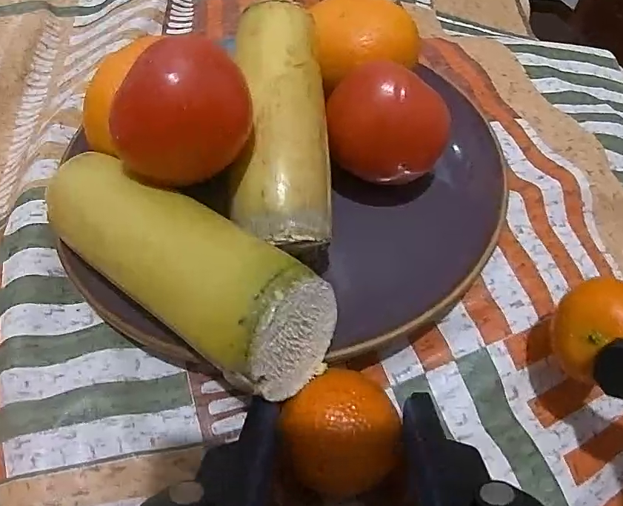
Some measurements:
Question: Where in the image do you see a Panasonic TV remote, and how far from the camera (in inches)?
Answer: I can't find the Panasonic TV remote in this picture.

Question: Depth reading at the dark purple plate located at column 403, row 237? Round it. Reply in plain English.
Answer: Its depth is about 7 in.

Question: How far from the small orange located at column 341, row 431 is the surface at column 162, row 205? Round it. Reply in plain English.
Answer: About 3 in apart.

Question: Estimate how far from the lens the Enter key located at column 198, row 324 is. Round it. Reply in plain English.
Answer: I can't find the Enter key in this picture.

